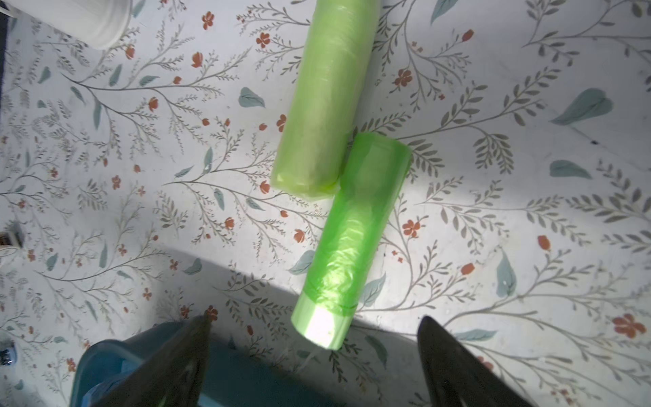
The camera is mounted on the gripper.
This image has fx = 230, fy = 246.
Find the depth of the surface at (329,266). Report lengths in mm. Answer: 161
In the actual world, the surface at (99,25) is how far from the surface at (459,162) in mm? Answer: 398
When you look at this photo, can you tell me which of the two, the surface at (459,162) or the surface at (142,233), is positioned farther away from the camera that took it? Answer: surface at (142,233)
Does the surface at (527,73) lie beyond 80 millimeters of the camera? Answer yes or no. Answer: Yes
For this photo, is the surface at (99,25) or the surface at (251,86) closer to the camera? Answer: surface at (251,86)
From where this photo was taken, how far away is the surface at (217,198) in mm? Answer: 237
How far is the surface at (329,266) to the surface at (251,86) in mm? Answer: 176
How far is the surface at (142,233) located from the surface at (527,73) in mm? Answer: 388
